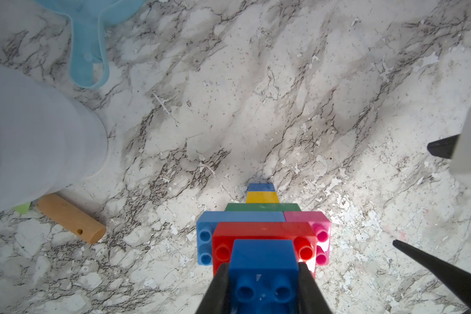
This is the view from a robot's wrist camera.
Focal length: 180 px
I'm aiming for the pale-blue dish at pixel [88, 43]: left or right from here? left
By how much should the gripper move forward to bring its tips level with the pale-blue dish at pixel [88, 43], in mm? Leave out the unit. 168
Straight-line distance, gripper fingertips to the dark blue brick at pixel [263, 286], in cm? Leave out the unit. 2.3
